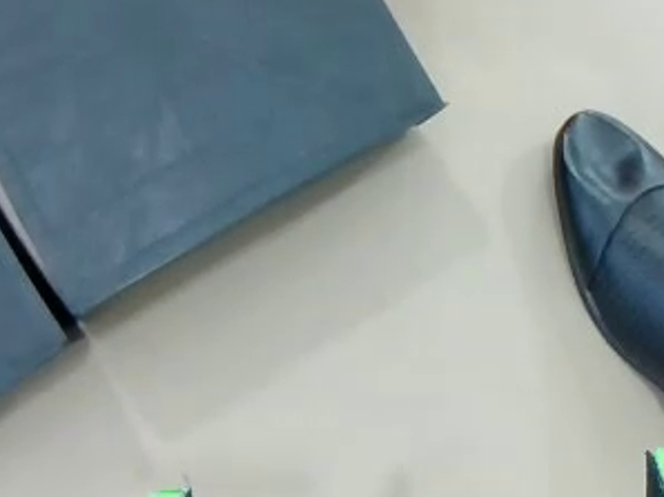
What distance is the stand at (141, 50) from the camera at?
38.4 centimeters
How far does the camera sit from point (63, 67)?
37.6 centimeters
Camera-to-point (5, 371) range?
35.2 centimeters
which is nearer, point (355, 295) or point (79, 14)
point (79, 14)
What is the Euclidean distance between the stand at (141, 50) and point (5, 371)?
16.6 centimeters
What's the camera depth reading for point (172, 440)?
41.0 centimeters
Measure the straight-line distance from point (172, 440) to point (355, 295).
12.5 centimeters
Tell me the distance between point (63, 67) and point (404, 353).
23.0 centimeters
